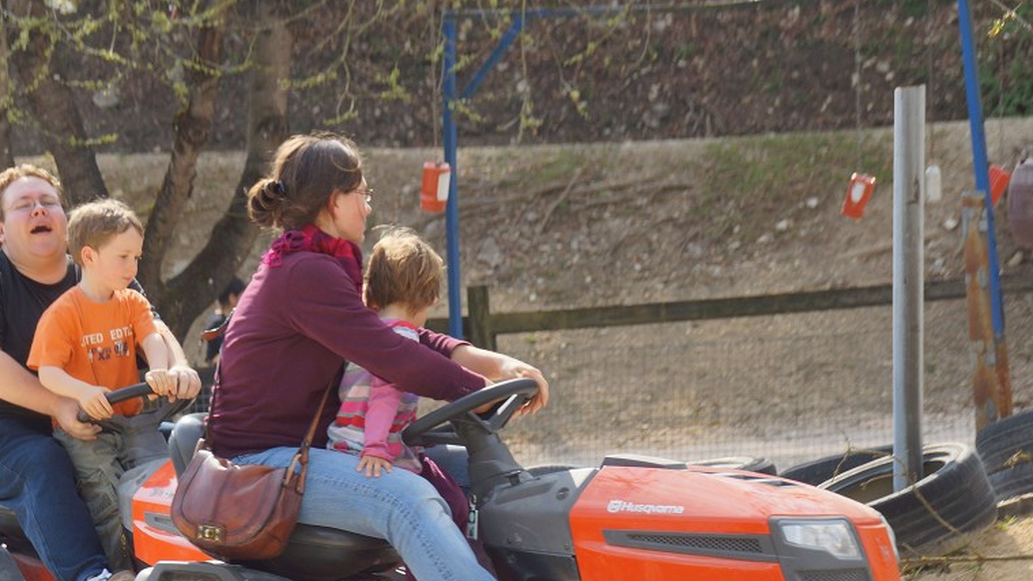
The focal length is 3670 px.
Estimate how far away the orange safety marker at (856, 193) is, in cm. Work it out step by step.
Edge pixels: (865, 173), (852, 219)
True size parallel to the image plane ≈ 33.0 cm
Apparent size = √((865 - 852)² + (219 - 173)²) = 48 px
Depth = focal length · true size / apparent size = 3670 · 33.0 / 48 = 2523.1 cm
